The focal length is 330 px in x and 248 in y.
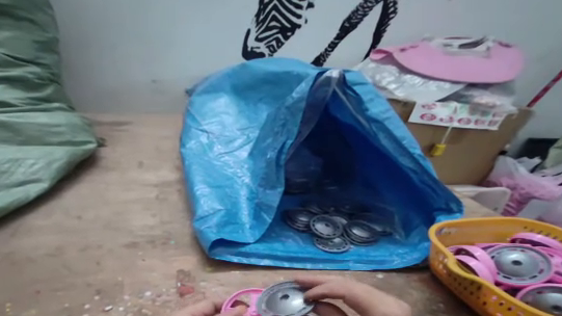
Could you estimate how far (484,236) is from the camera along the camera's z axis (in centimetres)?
51.3

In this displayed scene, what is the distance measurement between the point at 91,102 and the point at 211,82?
62.0 cm

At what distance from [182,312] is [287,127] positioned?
341 millimetres

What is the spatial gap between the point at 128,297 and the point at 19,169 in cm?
39.2

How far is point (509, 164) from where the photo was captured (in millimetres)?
1300

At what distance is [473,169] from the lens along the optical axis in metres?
1.279

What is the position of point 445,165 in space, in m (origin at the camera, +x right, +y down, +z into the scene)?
(0.555, 0.049, 1.239)

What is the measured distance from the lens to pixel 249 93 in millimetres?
810

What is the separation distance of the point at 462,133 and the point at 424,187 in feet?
2.479

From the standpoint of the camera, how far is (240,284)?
0.398 meters

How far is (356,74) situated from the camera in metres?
0.619

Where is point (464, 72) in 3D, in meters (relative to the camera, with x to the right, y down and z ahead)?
(0.541, -0.315, 1.200)

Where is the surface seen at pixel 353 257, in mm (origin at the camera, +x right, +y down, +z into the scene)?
(112, 199, 489)

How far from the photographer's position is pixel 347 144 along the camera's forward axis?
770mm

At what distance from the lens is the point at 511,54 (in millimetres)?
1305

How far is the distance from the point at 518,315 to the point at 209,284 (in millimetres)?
348

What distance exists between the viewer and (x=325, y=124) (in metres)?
0.817

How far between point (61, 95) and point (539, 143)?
242.0cm
